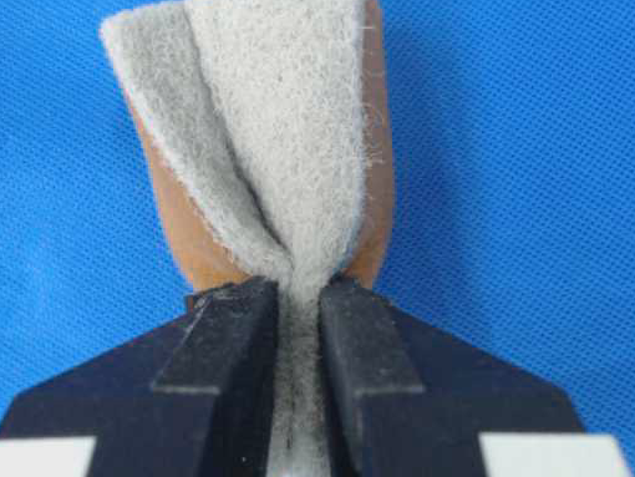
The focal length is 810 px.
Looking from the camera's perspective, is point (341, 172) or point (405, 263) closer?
point (341, 172)

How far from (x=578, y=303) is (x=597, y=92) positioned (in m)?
0.052

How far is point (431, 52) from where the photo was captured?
0.668 ft

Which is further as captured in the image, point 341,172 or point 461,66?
point 461,66

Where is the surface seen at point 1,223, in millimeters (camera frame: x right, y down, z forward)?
(-78, -4, 199)

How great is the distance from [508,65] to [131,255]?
0.344 ft

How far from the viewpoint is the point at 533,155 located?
202 mm

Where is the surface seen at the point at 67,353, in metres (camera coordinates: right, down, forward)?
(-0.061, 0.028, 0.197)

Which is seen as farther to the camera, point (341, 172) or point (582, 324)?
point (582, 324)

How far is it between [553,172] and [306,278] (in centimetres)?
8.5

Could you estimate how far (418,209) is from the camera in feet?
0.655

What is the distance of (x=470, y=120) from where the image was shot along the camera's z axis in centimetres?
20.2

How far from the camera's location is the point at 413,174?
0.657 feet

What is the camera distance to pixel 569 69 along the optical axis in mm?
203

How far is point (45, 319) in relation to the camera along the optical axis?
0.197 meters

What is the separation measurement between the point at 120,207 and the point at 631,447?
0.136m

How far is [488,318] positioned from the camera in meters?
0.197

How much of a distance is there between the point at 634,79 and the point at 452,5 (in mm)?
49

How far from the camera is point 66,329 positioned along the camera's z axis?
0.648ft

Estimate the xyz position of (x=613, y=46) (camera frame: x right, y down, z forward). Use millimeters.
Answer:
(73, -48, 203)

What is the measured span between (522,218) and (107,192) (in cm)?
10.3
